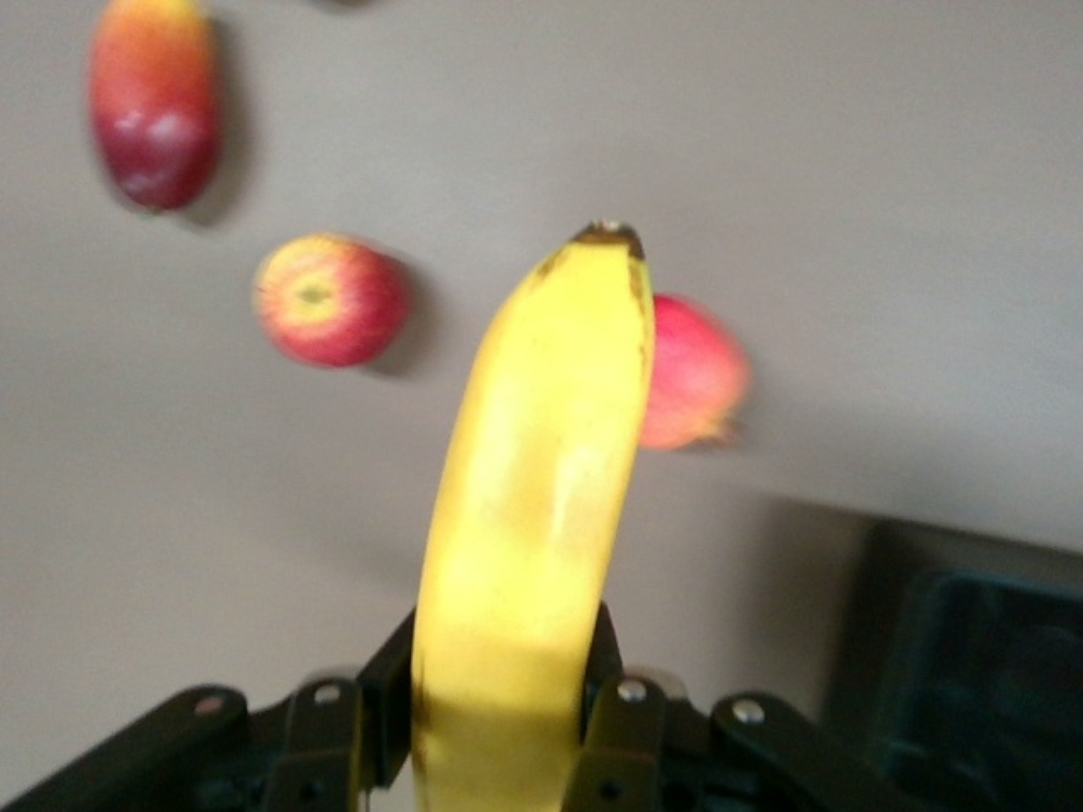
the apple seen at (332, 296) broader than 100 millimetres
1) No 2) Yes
1
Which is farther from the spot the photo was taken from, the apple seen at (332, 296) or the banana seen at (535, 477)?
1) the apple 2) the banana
1
